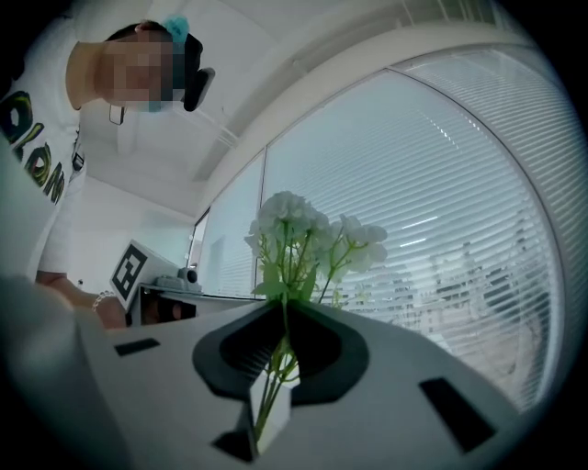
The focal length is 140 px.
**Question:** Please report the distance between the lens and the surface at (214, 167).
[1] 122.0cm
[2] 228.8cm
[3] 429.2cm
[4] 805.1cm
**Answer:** 2

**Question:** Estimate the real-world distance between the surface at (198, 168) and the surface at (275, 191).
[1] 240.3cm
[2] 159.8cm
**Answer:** 1

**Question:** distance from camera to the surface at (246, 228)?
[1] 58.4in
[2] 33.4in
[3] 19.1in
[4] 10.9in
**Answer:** 2

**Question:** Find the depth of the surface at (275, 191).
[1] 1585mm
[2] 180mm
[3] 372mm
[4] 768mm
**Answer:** 4

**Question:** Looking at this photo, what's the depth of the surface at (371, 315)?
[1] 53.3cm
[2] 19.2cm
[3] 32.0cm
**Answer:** 3

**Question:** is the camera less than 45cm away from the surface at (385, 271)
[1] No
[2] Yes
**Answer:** 2

